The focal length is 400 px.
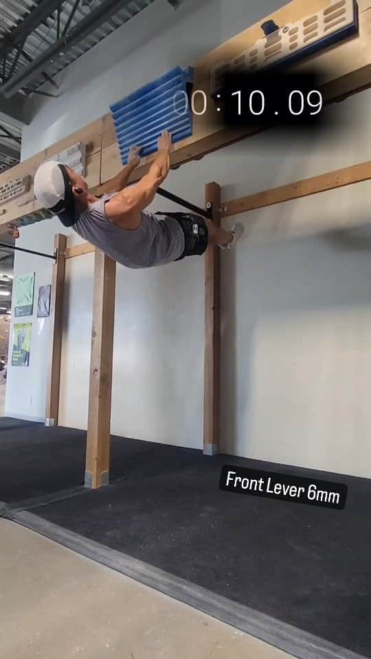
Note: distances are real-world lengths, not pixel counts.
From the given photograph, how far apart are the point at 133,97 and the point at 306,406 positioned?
2523 millimetres

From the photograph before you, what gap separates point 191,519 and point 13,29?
5681 millimetres

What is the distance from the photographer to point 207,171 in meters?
4.05

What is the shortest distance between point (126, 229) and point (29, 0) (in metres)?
3.90

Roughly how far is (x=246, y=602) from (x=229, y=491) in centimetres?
122

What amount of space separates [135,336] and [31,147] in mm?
3832

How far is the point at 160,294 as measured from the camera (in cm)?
425

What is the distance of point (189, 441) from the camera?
385 centimetres

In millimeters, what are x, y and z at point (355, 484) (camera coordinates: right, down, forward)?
(1156, 1054, 2705)

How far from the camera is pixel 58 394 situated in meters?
5.18

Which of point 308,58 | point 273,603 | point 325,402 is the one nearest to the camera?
point 273,603

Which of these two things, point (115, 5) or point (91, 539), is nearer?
point (91, 539)

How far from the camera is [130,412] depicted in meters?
4.35

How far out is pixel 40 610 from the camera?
1.39 meters

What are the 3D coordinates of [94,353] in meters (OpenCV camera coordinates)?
(-0.65, 0.17, 2.84)

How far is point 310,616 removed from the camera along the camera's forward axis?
1282 millimetres

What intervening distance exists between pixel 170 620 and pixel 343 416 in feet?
6.90

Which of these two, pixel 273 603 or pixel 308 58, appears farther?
pixel 308 58

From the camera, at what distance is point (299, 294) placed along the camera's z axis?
329cm

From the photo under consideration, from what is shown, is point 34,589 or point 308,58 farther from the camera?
point 308,58

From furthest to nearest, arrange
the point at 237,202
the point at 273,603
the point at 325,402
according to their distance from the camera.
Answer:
the point at 237,202
the point at 325,402
the point at 273,603

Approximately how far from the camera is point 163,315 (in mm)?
4195

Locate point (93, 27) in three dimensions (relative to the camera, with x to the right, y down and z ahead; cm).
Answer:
(-99, -323, 425)
